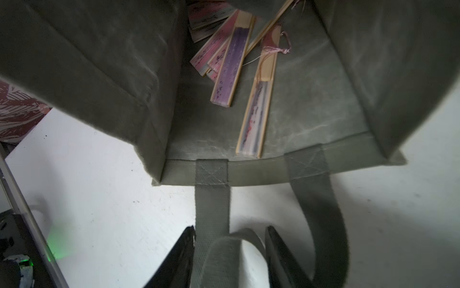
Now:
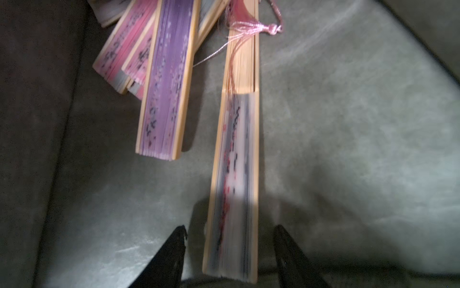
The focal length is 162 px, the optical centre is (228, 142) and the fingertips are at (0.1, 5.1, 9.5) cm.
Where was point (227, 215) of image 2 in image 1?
[249, 131]
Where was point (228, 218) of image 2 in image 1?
[250, 132]
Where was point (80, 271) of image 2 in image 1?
[183, 144]
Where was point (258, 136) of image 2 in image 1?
[269, 100]
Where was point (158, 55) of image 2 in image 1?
[227, 58]
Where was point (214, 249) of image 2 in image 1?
[242, 143]
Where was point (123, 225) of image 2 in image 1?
[200, 132]
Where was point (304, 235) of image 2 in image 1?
[285, 141]
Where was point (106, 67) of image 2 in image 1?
[196, 62]
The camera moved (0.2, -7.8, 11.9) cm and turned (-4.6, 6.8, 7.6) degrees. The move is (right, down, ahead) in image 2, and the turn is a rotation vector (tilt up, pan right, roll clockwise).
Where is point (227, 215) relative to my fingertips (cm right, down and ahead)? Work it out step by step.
In image 1: (249, 131)
Lens distortion: small, but non-square pixels can throw off triangulation
Estimated depth ≈ 9.4 cm
Right of the camera ≈ -0.1 cm
Down from the camera ≈ 3.9 cm
Offset = (right, down, depth) − fingertips = (-0.1, 3.9, 9.4) − (0.1, 5.1, 9.5) = (-0.2, -1.2, -0.1) cm
Between the fingers? maybe
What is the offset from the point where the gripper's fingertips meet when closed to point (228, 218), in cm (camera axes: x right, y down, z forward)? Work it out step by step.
In image 1: (250, 132)
Lens distortion: small, but non-square pixels can throw off triangulation
Estimated depth ≈ 9.3 cm
Right of the camera ≈ 0.0 cm
Down from the camera ≈ 4.0 cm
Offset = (right, down, depth) − fingertips = (0.0, 4.0, 9.3) − (0.1, 5.1, 9.5) = (-0.1, -1.1, -0.2) cm
Between the fingers? maybe
